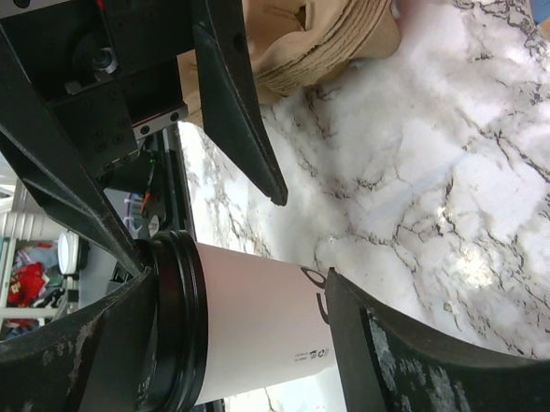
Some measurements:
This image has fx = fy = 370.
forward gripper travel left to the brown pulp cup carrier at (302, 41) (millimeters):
103
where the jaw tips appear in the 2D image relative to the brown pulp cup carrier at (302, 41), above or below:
below
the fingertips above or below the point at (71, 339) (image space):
above
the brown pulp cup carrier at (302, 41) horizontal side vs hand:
right
